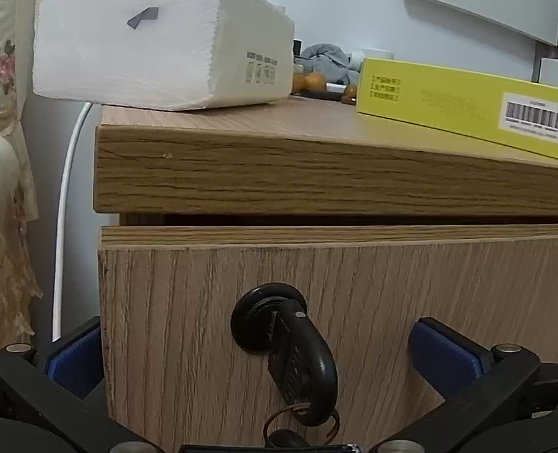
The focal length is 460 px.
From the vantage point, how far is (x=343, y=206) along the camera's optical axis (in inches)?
5.77

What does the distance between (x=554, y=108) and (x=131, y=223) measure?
22.4 centimetres

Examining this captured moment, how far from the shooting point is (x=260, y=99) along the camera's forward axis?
0.217 m

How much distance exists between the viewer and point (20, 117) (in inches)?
16.43

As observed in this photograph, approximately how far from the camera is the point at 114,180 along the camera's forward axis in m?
0.119

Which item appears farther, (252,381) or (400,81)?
(400,81)

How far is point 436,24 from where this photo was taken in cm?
62.7

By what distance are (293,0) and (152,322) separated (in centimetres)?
54.1

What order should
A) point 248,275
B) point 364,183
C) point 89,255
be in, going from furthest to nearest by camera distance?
point 89,255 > point 364,183 > point 248,275

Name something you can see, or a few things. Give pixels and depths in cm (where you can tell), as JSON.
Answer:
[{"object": "white charger cable", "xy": [61, 215]}, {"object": "black fob", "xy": [295, 350]}, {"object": "yellow box", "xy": [473, 105], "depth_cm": 24.9}, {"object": "white tissue pack", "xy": [160, 38], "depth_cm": 15.3}]

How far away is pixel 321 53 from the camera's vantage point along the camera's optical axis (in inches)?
20.65

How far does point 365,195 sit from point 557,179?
109 mm

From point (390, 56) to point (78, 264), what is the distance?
0.497 meters

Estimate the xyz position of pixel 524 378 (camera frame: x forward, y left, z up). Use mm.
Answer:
(80, -50, -31)

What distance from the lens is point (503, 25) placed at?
64.8 cm

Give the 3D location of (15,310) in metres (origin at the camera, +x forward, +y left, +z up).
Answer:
(0.271, 0.179, -0.059)

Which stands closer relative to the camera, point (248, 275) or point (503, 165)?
point (248, 275)

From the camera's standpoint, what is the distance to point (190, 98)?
0.156 m
